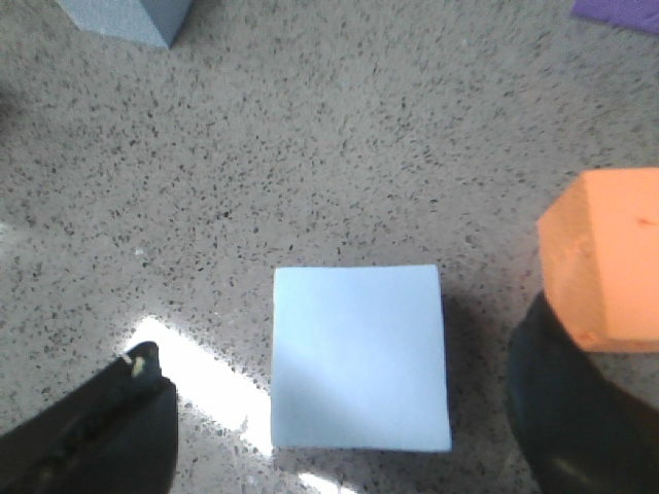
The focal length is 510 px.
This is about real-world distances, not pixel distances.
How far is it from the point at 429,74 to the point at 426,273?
0.443 feet

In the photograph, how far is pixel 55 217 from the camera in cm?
26.5

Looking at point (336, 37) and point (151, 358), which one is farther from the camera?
point (336, 37)

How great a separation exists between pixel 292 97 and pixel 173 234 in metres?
0.096

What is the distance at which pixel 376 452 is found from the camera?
0.218 meters

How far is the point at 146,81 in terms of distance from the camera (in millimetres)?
285

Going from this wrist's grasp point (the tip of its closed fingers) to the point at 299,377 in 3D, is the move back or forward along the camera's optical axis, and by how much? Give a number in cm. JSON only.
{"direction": "forward", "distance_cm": 5.4}

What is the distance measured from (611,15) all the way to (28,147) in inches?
12.44

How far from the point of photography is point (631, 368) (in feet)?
0.711

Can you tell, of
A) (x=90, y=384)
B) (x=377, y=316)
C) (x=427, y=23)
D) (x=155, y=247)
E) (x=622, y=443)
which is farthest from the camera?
(x=427, y=23)

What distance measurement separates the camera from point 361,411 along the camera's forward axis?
0.166 m

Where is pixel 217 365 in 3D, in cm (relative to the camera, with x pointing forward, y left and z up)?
(23.4, 5.0, -6.0)

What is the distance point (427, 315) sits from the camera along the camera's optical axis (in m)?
0.173

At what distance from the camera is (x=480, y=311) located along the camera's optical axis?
0.230m

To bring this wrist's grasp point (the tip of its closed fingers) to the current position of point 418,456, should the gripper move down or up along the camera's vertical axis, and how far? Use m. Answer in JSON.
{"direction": "down", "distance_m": 0.062}

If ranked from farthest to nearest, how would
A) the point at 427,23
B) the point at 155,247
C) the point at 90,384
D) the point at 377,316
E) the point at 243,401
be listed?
1. the point at 427,23
2. the point at 155,247
3. the point at 243,401
4. the point at 377,316
5. the point at 90,384

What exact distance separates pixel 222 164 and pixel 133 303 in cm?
8.2

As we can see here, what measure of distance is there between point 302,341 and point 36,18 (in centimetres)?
27.0

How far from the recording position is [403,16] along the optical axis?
28.1 centimetres

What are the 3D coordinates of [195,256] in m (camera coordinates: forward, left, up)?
(0.251, 0.065, -0.011)

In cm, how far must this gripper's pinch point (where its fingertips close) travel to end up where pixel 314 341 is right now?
5.8

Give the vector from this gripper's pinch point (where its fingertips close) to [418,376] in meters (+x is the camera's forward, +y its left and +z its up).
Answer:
(0.051, -0.027, -0.015)

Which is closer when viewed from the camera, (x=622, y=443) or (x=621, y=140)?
(x=622, y=443)

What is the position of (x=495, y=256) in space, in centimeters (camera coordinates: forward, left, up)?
(23.6, -7.9, -1.0)

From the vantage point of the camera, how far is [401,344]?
17.1 centimetres
